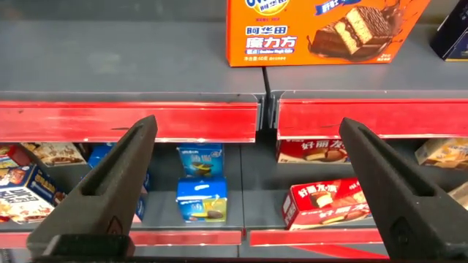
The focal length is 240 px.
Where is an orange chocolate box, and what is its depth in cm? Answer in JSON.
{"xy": [321, 29], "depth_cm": 22.2}
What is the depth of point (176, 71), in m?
0.244
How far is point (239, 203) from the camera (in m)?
0.588
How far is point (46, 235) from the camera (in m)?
0.063
